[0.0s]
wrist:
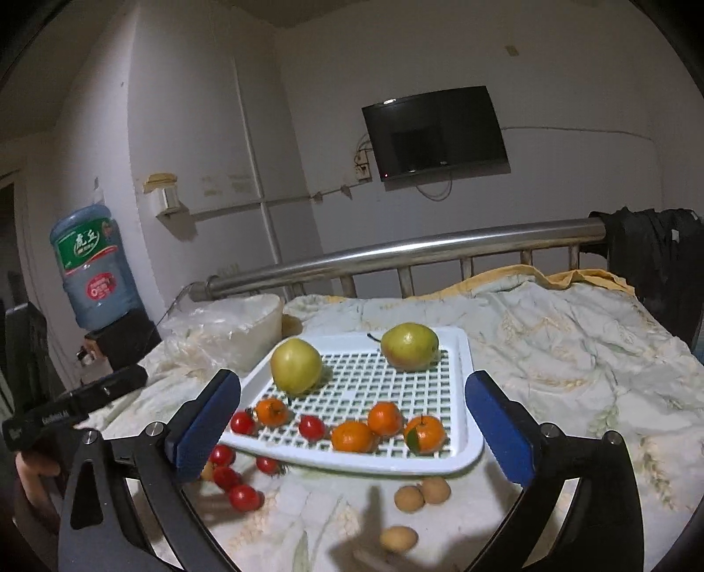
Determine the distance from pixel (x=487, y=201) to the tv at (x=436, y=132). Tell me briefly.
Straight-line distance, pixel (x=487, y=201) to the tv at (x=436, y=132): 0.488 metres.
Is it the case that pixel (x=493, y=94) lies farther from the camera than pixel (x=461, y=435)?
yes
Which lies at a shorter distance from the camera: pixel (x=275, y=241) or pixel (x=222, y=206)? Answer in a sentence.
Checking pixel (x=275, y=241) against pixel (x=222, y=206), the one with less depth is pixel (x=222, y=206).
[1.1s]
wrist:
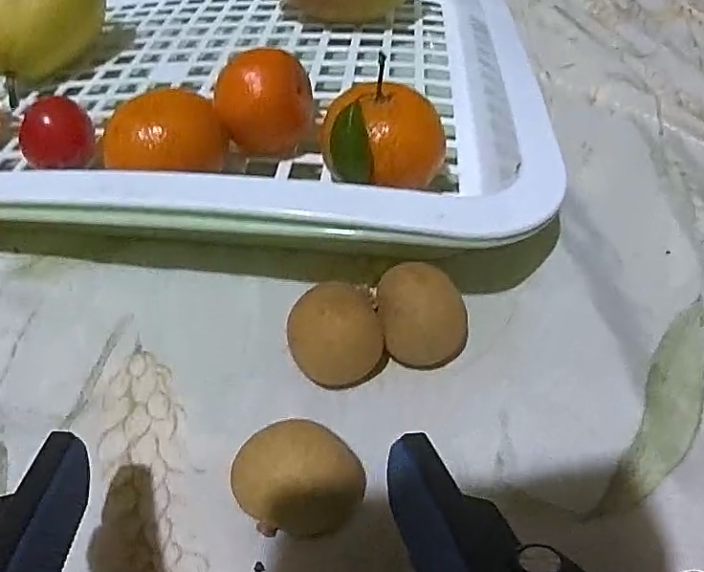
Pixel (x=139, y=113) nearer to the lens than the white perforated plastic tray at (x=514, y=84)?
yes
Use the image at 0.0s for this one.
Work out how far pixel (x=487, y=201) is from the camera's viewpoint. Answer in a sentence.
Looking through the camera, pixel (x=487, y=201) is about 1.352 metres away.
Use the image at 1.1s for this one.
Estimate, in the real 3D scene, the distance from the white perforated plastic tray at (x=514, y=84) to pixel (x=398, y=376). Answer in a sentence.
The segment joining the white perforated plastic tray at (x=514, y=84) and pixel (x=398, y=376) has a length of 0.114 metres.
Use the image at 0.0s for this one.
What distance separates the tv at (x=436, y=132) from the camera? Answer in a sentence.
The distance between the lens and the tv at (x=436, y=132) is 1.235 metres.
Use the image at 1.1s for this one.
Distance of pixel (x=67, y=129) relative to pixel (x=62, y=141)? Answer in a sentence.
Measured in 3D, the distance from pixel (x=62, y=141) to pixel (x=67, y=129) is 0.005 metres.
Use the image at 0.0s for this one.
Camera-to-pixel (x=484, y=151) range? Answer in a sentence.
The camera's distance to pixel (x=484, y=151) comes out to 1.195 metres.
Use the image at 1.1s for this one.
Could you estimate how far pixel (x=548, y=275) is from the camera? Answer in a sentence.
The estimated depth of pixel (x=548, y=275) from the camera is 0.175 metres.
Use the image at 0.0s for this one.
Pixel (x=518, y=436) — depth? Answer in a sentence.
The camera sees pixel (x=518, y=436) at a depth of 0.061 metres.
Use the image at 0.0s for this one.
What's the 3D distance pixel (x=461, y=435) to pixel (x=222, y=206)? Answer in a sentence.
The direct distance between pixel (x=461, y=435) and pixel (x=222, y=206) works out to 1.082 metres.
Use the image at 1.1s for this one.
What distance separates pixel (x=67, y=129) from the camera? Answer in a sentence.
Looking through the camera, pixel (x=67, y=129) is about 0.188 metres away.
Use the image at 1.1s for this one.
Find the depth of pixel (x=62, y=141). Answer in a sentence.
Pixel (x=62, y=141) lies at roughly 0.188 metres from the camera.
